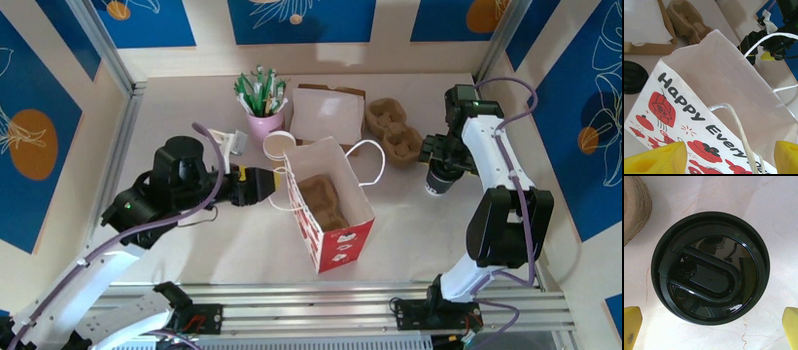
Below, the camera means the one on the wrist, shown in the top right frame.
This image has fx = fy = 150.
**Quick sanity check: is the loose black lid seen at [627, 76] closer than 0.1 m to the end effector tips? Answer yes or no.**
No

